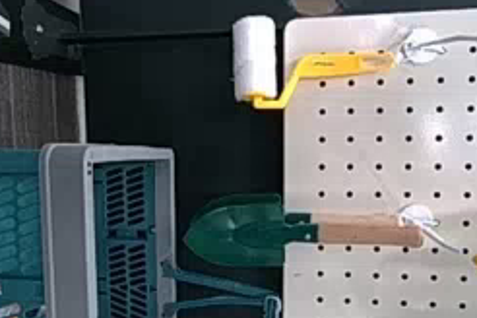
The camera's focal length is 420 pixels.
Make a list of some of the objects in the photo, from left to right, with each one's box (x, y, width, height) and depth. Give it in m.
green garden trowel: [184, 194, 239, 74]; 0.397 m
yellow paint roller: [233, 16, 165, 95]; 0.420 m
metal pegboard hook: [398, 204, 63, 50]; 0.433 m

